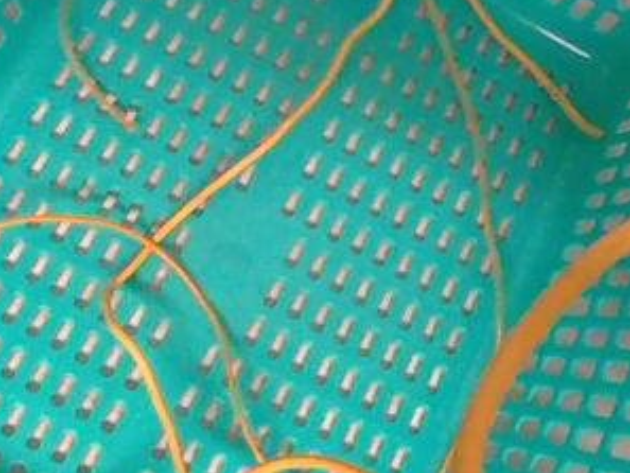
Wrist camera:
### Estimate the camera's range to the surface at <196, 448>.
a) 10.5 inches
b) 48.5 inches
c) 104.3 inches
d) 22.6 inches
a

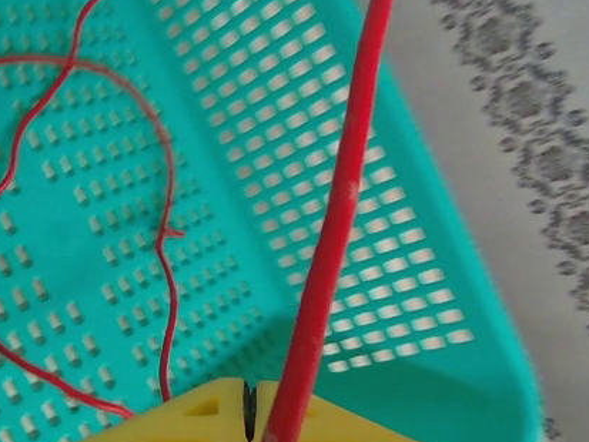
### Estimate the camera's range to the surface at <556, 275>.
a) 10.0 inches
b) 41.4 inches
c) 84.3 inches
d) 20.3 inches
d

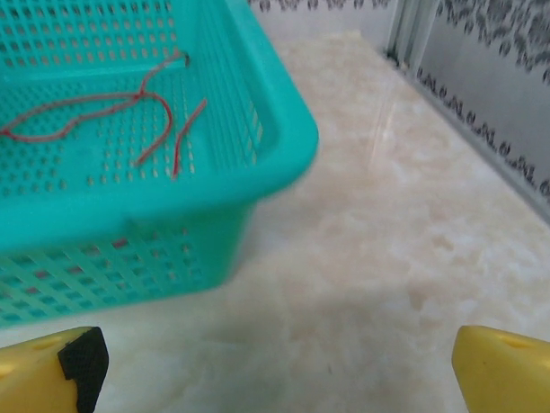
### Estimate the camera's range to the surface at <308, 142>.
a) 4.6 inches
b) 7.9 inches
a

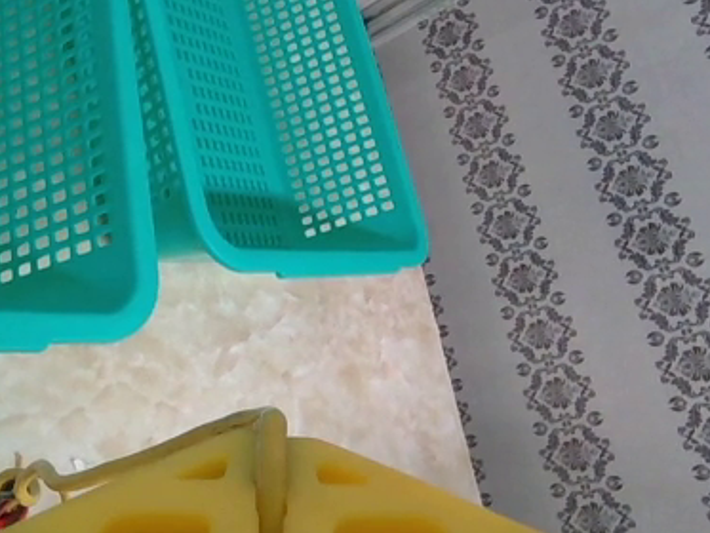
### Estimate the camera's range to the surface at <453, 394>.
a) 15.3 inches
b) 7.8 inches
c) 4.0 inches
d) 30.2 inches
d

